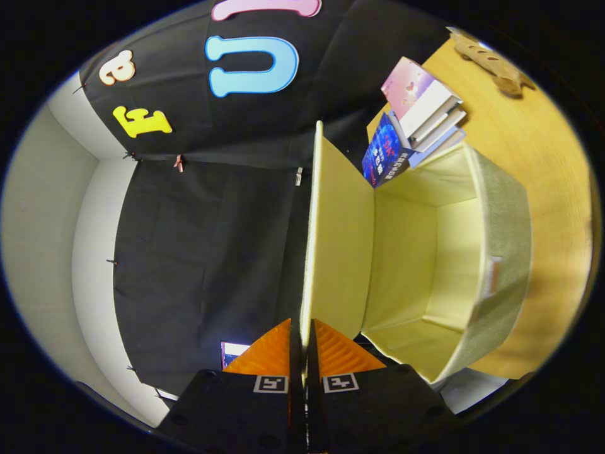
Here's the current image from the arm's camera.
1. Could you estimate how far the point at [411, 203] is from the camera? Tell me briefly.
The point at [411, 203] sits about 0.325 m away.
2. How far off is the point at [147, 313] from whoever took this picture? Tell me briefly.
It's about 0.819 m away.
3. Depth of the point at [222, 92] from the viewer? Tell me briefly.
It's roughly 0.565 m from the lens.
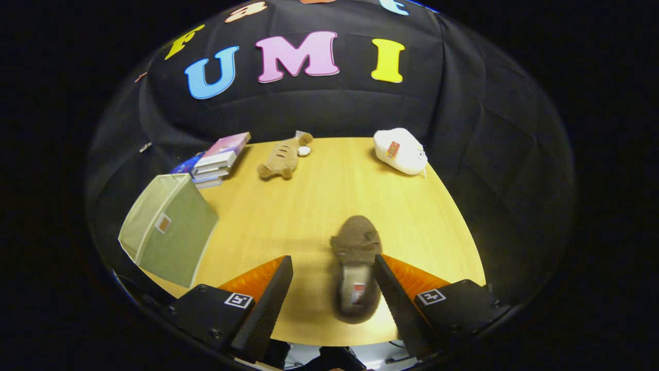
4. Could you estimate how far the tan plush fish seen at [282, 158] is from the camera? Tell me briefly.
The tan plush fish seen at [282, 158] sits about 0.506 m away.
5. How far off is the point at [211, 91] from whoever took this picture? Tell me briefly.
It's about 0.516 m away.
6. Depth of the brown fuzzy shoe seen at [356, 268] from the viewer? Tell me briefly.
It's roughly 0.219 m from the lens.
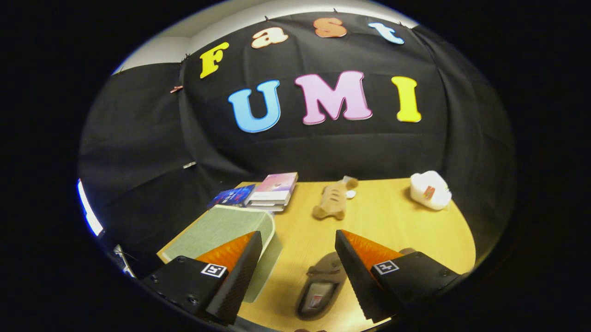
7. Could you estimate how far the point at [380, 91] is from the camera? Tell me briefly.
The point at [380, 91] sits about 0.594 m away.
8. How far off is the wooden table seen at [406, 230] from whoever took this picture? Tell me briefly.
It's about 0.360 m away.
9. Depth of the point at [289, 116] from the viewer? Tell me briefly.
It's roughly 0.764 m from the lens.
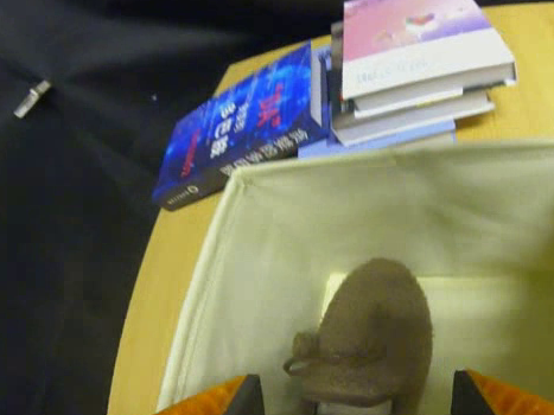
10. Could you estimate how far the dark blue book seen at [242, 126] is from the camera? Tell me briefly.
The dark blue book seen at [242, 126] sits about 0.495 m away.
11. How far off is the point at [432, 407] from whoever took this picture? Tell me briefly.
It's about 0.239 m away.
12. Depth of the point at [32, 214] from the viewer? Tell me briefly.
It's roughly 0.754 m from the lens.
